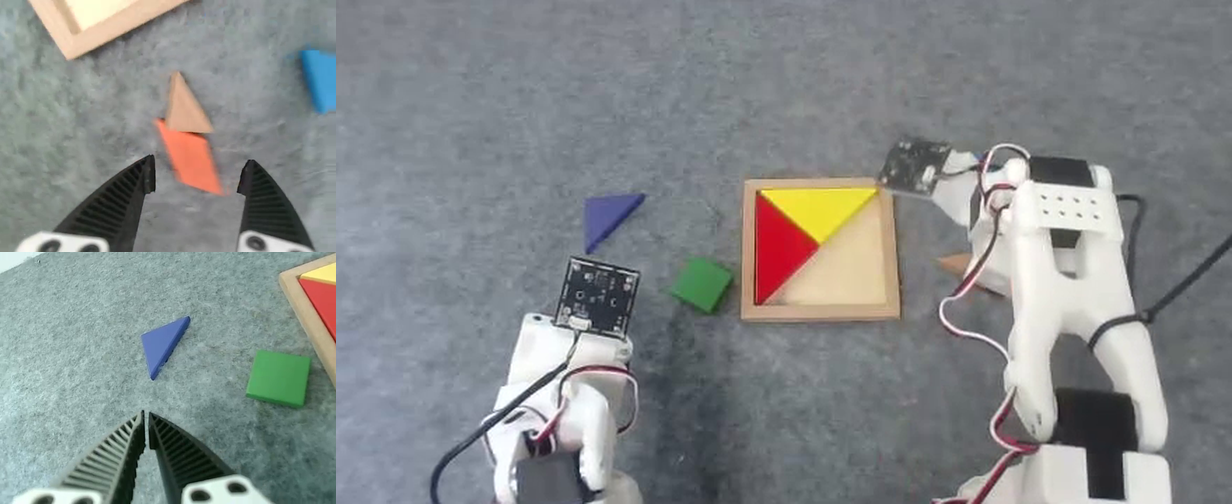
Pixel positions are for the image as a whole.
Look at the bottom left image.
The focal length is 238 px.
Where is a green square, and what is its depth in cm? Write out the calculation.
Location: (279, 378)
Endpoints: (273, 402), (283, 353)
Apparent span = √((283 - 273)² + (402 - 353)²) = 50 px
True span ≈ 3.5 cm
Distance from the camera = focal length × true span / apparent span = 238 × 3.5 / 50 = 16.7 cm
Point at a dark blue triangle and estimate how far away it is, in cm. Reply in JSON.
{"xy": [164, 345], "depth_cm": 20.2}
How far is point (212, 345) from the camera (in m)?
0.192
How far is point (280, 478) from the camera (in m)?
0.144
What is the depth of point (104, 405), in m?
0.201
